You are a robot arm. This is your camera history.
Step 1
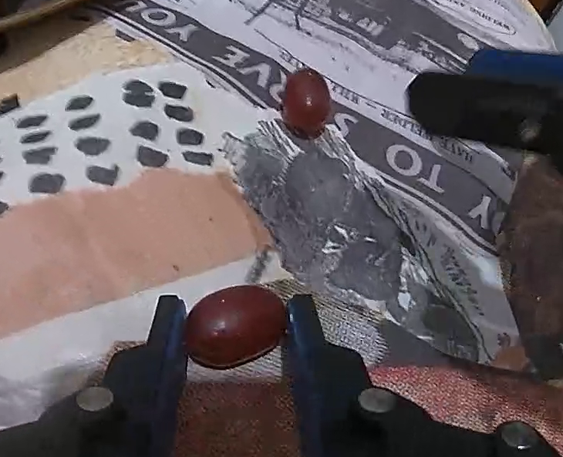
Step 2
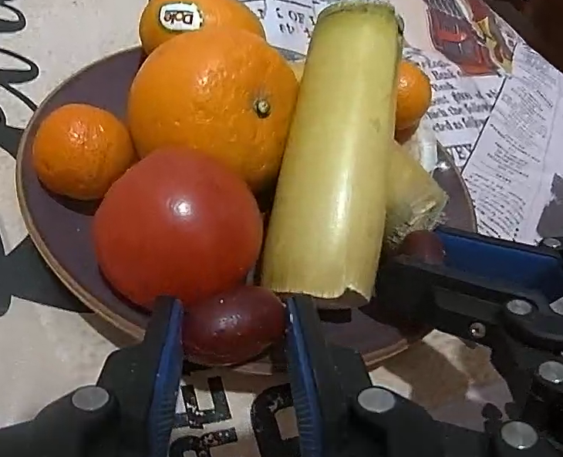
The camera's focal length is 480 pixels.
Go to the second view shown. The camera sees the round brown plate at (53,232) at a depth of 14.1 cm.
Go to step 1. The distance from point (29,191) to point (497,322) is 16.9 cm.
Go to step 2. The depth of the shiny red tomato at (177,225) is 12.1 cm.
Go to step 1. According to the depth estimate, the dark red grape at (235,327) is 11.4 cm from the camera.
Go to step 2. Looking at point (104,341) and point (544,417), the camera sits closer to point (544,417).
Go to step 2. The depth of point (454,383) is 16.8 cm.
